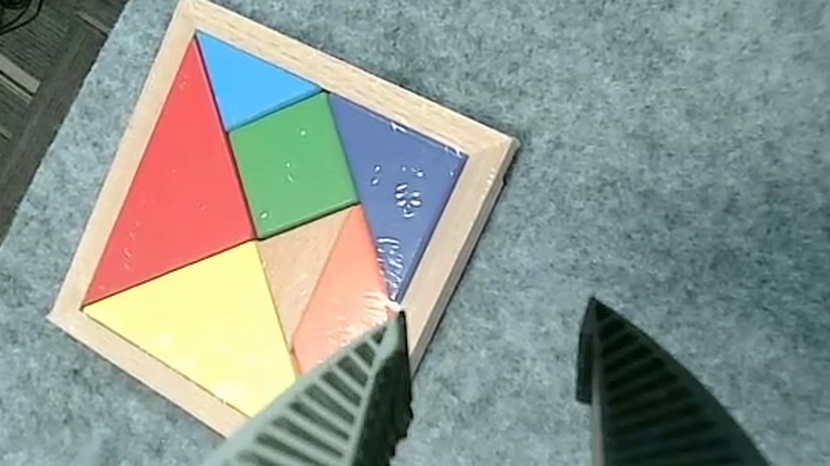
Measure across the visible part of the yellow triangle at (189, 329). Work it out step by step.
Actual size ≈ 4.0 cm
Edges: (168, 275), (215, 394)
Apparent size = √((215 − 168)² + (394 − 275)²) = 128 px
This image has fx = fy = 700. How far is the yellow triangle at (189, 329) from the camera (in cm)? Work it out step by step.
Depth = focal length × actual size ÷ apparent size = 700 × 4.0 ÷ 128 = 21.9 cm
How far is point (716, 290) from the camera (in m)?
0.186
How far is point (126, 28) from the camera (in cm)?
22.9
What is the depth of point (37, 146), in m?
1.138
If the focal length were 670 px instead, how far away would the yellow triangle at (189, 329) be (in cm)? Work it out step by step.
Depth = focal length × actual size ÷ apparent size = 670 × 4.0 ÷ 128 = 20.9 cm
